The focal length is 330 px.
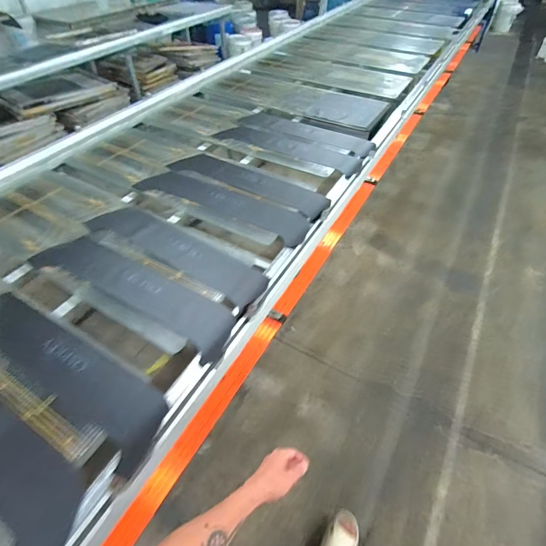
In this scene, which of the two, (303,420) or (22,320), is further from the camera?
(303,420)

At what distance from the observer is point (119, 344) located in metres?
1.656

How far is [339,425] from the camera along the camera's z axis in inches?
59.73

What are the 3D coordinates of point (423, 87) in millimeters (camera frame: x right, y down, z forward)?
(951, -1178, 2104)

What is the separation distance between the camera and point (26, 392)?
0.813 meters

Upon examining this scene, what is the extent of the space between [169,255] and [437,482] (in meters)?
1.401

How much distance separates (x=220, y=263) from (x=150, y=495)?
0.733 meters

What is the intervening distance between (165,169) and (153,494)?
120.5cm

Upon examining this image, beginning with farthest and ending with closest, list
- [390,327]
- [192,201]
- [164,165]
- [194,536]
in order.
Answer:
[390,327] → [164,165] → [192,201] → [194,536]

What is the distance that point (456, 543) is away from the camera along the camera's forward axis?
1235mm

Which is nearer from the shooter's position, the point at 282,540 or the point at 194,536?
the point at 194,536

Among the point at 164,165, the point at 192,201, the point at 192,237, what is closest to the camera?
the point at 192,237

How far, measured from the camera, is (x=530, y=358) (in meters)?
1.851

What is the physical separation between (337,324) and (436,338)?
54.4 cm

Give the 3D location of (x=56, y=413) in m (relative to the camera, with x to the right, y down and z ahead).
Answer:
(-0.508, 0.331, 0.782)

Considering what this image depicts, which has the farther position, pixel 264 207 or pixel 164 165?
pixel 164 165

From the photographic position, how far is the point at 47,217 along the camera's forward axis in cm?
129.9

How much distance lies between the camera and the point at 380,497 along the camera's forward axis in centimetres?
133.9

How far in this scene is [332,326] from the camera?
6.168 ft

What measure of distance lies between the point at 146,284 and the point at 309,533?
1.100 meters

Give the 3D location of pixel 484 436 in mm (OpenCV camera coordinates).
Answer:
(947, 731, 1491)

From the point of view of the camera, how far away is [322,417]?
1532mm

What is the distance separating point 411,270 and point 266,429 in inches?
53.71
